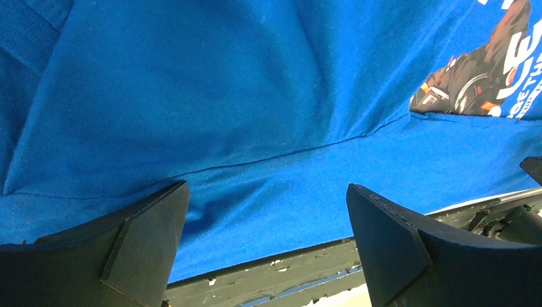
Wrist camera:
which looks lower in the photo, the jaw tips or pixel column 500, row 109 the jaw tips
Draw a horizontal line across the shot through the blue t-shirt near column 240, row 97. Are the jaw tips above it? no
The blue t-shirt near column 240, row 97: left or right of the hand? left
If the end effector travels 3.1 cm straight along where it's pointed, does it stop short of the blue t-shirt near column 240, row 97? no
